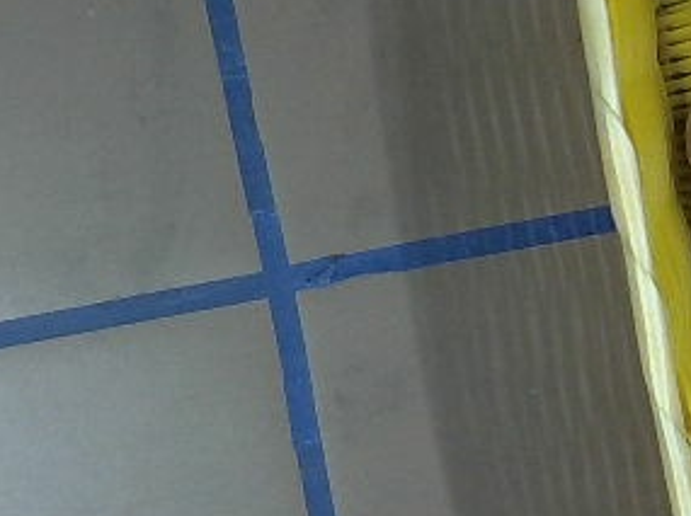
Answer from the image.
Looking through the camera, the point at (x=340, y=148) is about 40.6 cm away.
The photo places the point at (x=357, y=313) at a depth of 41.5 cm.
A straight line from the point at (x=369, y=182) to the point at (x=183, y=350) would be 9.2 cm long.
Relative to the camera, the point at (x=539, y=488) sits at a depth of 42.6 cm.
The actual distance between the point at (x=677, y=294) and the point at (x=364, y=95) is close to 12.6 cm.
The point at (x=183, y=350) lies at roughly 41.7 cm from the camera.
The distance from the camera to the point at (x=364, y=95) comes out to 40.3 cm.
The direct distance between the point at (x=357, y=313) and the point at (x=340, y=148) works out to 6.1 cm.
